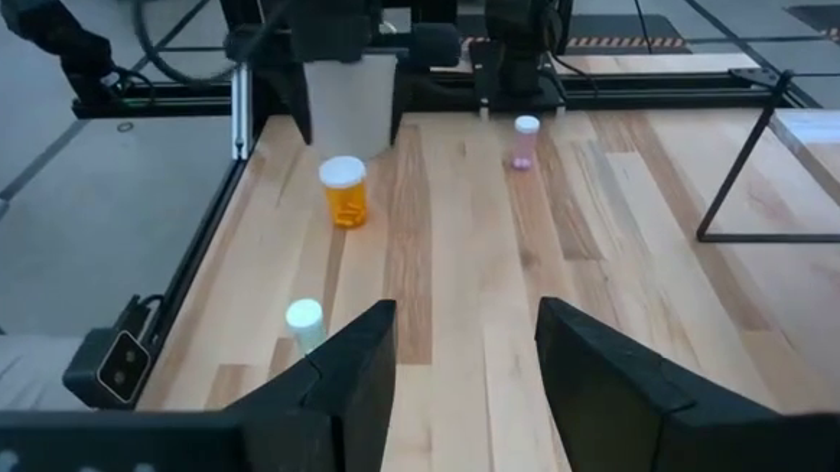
Query: If this photo were flipped upside down, would the small orange bottle at 342,171 appear below the cap at 305,311?
Result: yes
Query: Viewing this photo on a small screen that starts at the top and scrolls down, which of the small orange bottle at 342,171 or the cap at 305,311 comes into view first?
Result: the small orange bottle
